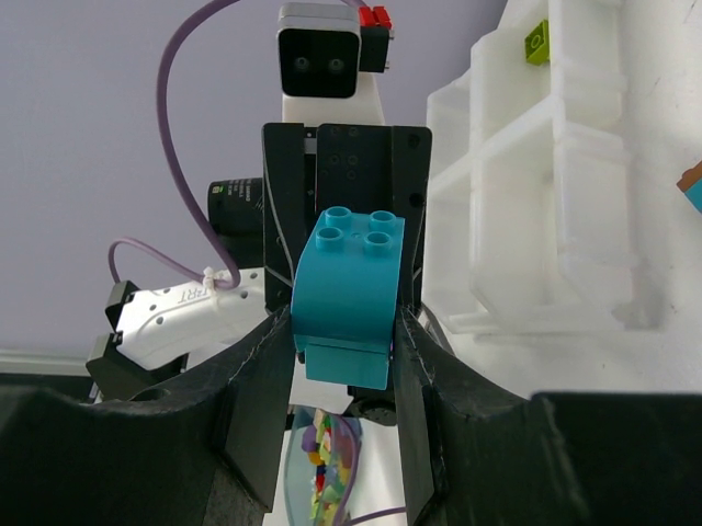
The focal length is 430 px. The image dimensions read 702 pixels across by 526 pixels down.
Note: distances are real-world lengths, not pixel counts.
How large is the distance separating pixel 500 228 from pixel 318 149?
0.267 metres

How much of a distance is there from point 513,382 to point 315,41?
15.77 inches

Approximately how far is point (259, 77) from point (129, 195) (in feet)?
0.902

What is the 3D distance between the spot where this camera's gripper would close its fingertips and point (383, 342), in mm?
18

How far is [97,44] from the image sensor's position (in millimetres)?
557

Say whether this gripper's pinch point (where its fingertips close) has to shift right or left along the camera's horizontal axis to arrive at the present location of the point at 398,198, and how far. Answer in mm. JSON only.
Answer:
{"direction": "right", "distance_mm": 25}

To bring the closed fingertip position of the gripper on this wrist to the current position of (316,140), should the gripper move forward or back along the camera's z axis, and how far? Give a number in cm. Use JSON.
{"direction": "forward", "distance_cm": 7.3}

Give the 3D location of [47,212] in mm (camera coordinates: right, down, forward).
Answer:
(-482, -75, 660)

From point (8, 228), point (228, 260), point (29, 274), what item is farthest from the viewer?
point (29, 274)

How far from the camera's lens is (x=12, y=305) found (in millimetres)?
736

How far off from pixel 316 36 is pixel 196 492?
0.659ft

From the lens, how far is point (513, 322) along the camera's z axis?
0.418 meters

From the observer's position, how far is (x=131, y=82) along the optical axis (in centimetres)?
58.8

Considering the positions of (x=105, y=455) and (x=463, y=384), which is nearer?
(x=105, y=455)

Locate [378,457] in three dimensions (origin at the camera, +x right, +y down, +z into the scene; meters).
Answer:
(0.036, 0.362, 0.789)

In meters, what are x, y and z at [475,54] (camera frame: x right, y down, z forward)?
(0.128, -0.228, 0.473)

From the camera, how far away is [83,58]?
1.847 ft

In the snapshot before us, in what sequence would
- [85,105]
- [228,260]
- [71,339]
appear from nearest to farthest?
[228,260] < [85,105] < [71,339]

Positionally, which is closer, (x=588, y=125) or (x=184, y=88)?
(x=588, y=125)

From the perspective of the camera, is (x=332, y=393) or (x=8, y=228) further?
(x=8, y=228)

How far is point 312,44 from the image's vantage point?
0.209 m

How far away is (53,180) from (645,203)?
2.459 ft

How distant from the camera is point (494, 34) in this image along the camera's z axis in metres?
0.469

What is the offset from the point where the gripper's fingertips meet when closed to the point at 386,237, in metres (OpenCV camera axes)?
(0.015, -0.027, 0.002)

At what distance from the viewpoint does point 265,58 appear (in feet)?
1.997

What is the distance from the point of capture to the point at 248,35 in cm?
58.9

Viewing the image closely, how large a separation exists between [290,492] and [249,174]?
0.787m
